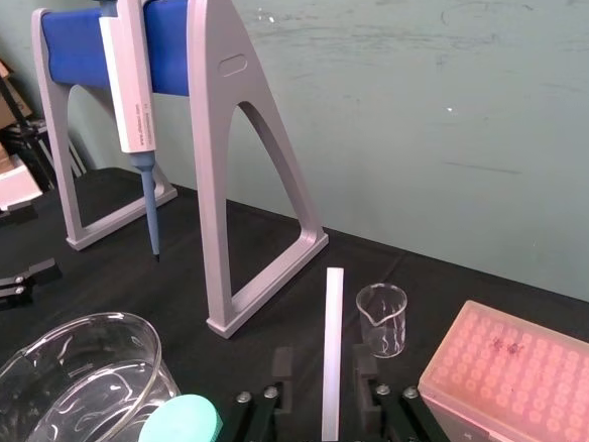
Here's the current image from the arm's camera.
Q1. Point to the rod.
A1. 332,345

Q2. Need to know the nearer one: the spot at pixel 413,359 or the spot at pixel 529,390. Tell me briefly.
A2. The spot at pixel 529,390 is in front.

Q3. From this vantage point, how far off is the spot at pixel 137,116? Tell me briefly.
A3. That's 323 millimetres.

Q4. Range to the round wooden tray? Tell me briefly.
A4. I don't see a round wooden tray.

